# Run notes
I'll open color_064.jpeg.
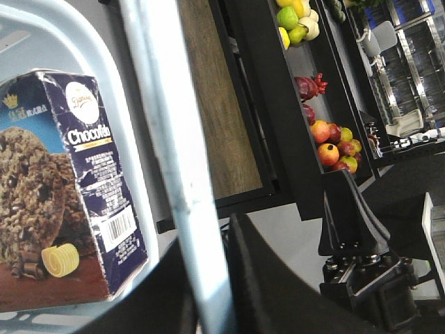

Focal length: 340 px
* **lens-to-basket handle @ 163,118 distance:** 6.2 cm
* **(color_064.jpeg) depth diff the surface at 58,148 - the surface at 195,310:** 9.1 cm
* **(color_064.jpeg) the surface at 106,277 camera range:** 17.1 cm
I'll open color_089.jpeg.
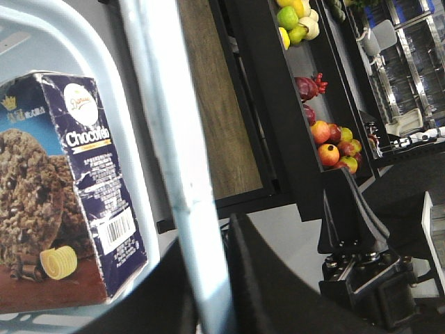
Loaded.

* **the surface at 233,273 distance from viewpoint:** 8.9 cm
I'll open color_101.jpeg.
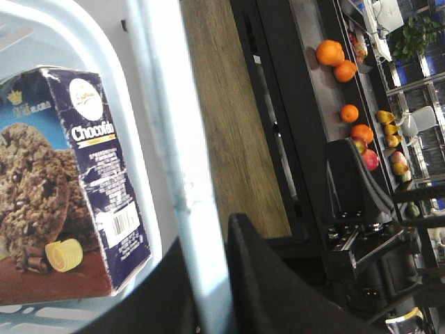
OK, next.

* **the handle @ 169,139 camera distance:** 6.3 cm
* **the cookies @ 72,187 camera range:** 16.9 cm
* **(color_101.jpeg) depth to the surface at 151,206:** 24.0 cm
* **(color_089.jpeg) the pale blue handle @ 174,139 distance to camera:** 6.4 cm
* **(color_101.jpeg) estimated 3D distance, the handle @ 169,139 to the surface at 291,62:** 102.6 cm
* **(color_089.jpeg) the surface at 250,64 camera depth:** 110.6 cm
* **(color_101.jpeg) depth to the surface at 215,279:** 7.4 cm
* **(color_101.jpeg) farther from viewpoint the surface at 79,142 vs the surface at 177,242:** the surface at 79,142
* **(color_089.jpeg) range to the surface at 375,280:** 28.5 cm
